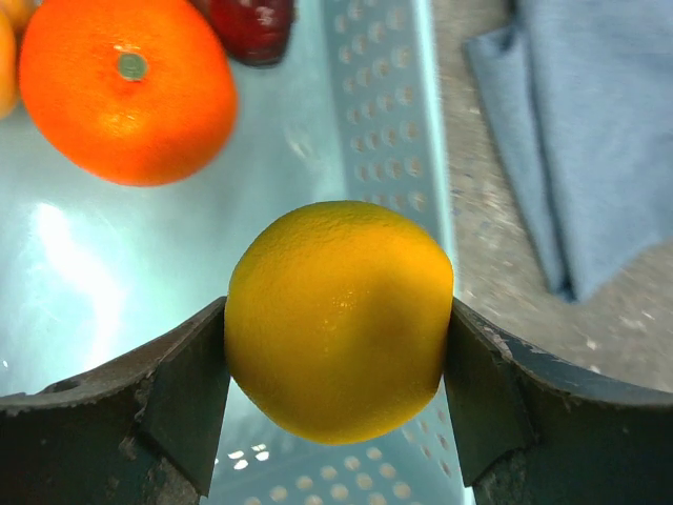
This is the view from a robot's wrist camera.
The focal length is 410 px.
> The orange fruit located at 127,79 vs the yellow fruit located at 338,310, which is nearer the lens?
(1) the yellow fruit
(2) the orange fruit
(1) the yellow fruit
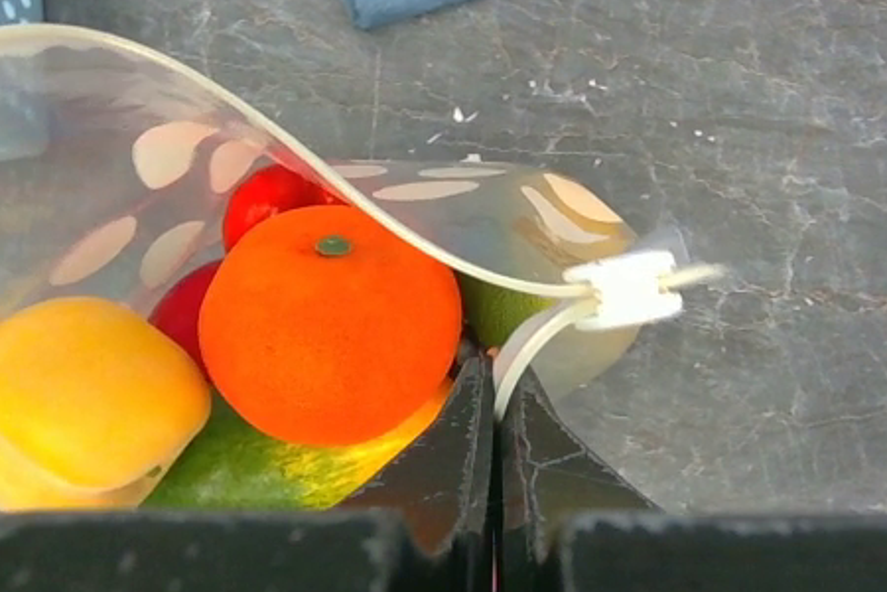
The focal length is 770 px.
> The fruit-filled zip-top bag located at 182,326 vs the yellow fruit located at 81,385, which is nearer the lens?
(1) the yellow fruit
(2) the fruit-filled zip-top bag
(1) the yellow fruit
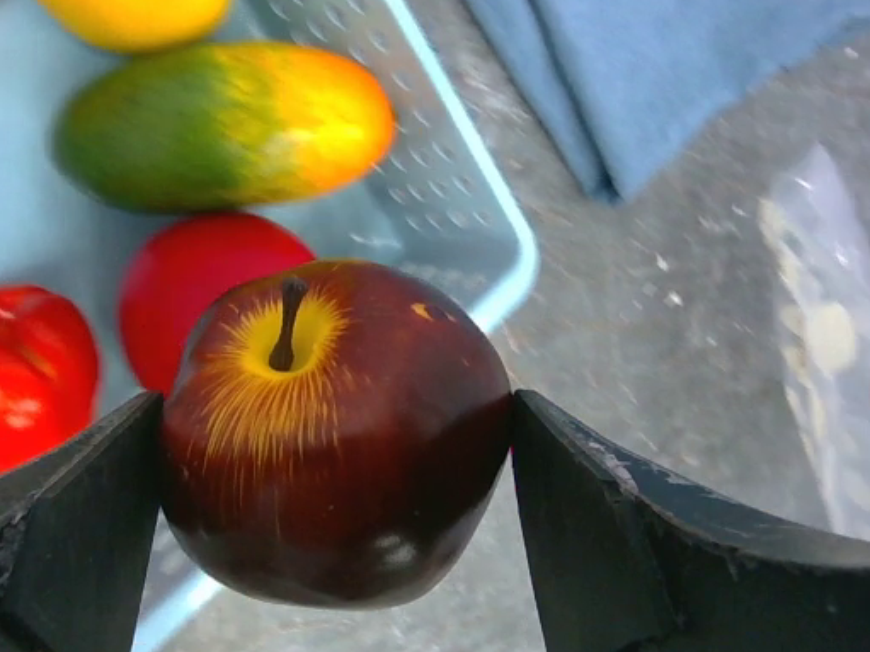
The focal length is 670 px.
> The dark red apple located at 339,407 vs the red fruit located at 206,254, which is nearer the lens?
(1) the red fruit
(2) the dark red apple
(2) the dark red apple
